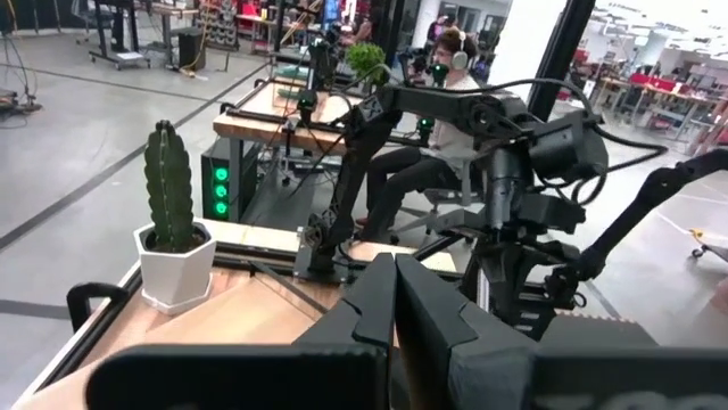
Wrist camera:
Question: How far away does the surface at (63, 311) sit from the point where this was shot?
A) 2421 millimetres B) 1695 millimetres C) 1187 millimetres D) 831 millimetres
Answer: B)

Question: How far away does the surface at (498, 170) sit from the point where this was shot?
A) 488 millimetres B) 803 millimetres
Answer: A)

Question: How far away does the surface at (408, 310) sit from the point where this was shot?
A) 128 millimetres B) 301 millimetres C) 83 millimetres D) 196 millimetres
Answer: C)

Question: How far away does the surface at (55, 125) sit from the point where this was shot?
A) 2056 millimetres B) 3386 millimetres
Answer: B)

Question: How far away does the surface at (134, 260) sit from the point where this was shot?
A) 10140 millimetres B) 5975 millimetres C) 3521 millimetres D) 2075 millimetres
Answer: D)

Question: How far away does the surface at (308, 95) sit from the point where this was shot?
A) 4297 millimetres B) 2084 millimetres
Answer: B)

